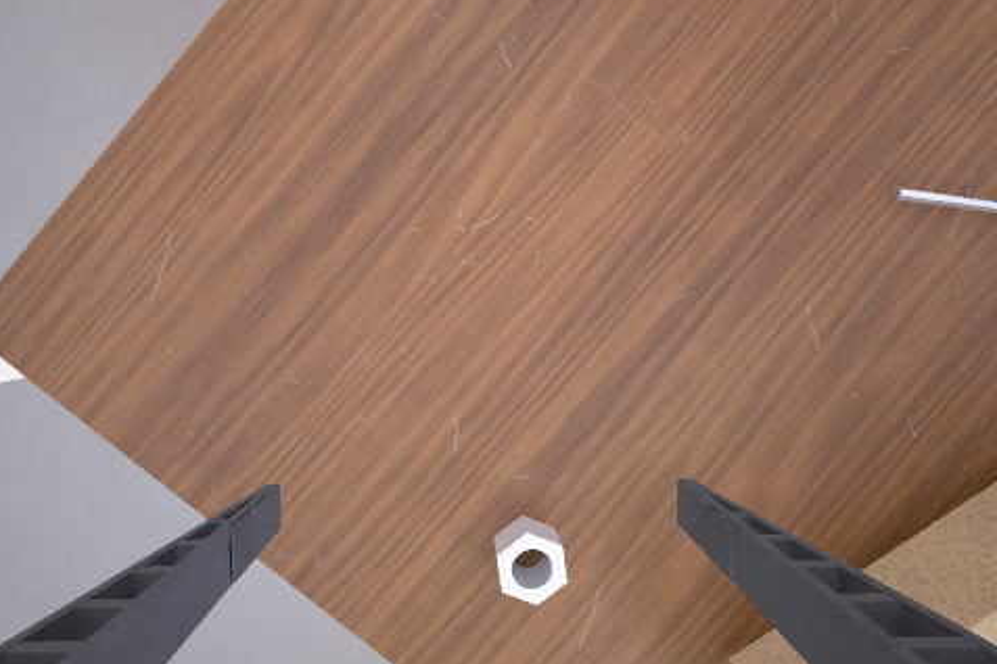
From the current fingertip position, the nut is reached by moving 3.1 cm right, 8.4 cm down and 10.4 cm forward.
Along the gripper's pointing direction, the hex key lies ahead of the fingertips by 10.9 cm.
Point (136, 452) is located 19.8 cm from the end effector's fingertips.
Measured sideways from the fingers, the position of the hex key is 23.3 cm right.
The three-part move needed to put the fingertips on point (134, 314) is 16.8 cm left, 4.9 cm up and 9.7 cm forward.
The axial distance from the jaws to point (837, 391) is 11.6 cm.
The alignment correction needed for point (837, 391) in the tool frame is 18.8 cm right and 0.9 cm up.
